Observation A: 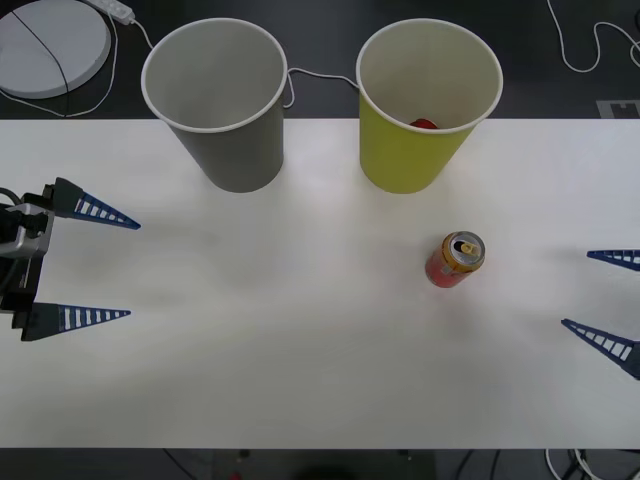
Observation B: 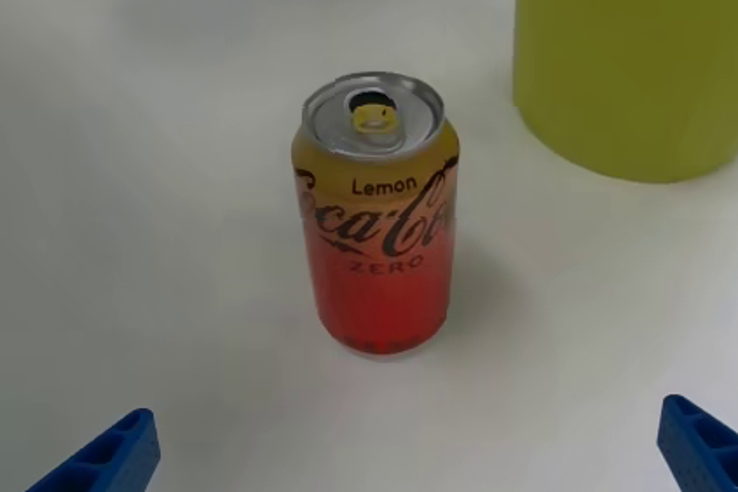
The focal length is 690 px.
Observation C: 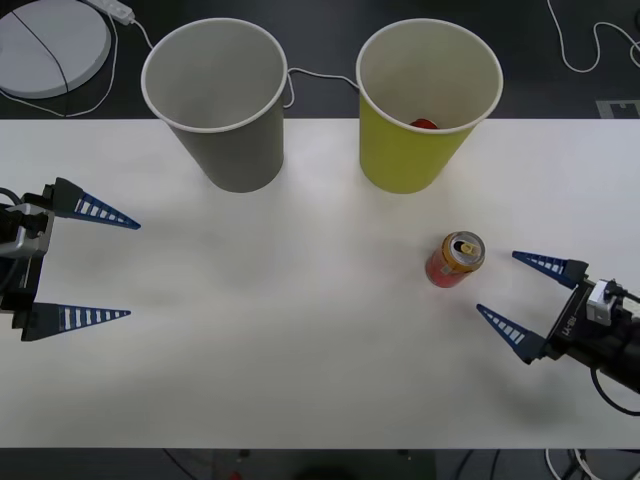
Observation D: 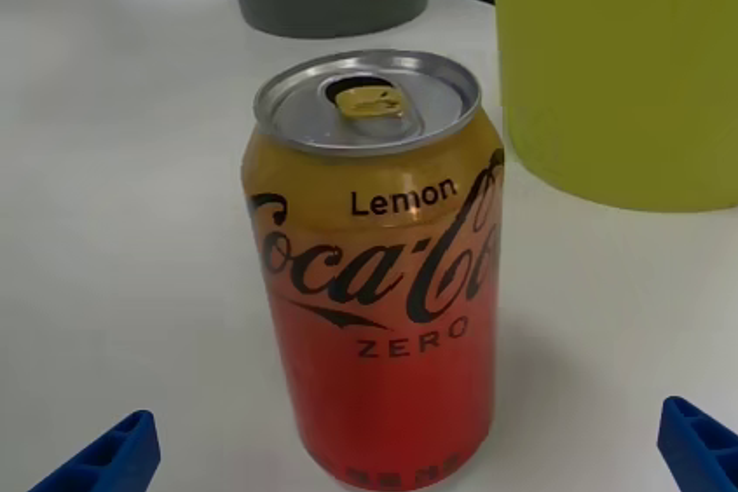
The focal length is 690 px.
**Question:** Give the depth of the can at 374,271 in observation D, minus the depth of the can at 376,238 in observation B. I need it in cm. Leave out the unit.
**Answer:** -10.5

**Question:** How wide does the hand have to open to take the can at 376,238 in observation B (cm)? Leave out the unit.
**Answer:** 6.2

